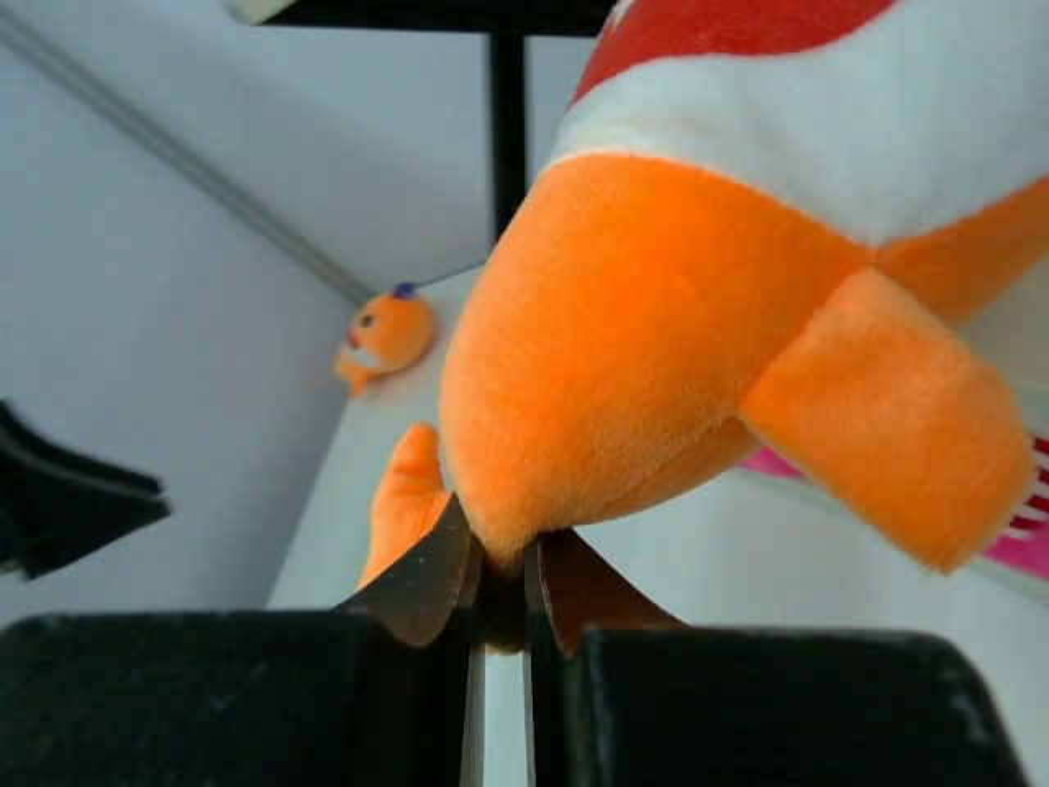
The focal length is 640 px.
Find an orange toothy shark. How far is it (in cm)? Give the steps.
Position in the image: (390, 332)
Edge pixels: (361, 308), (402, 369)
Size in the image = √((402 - 361)² + (369 - 308)²) = 73 px
True size ≈ 9.6 cm
Depth = focal length × true size / size in the image = 640 × 9.6 / 73 = 84.2 cm
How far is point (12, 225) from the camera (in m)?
0.715
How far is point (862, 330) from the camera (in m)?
0.105
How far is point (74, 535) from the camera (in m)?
0.403
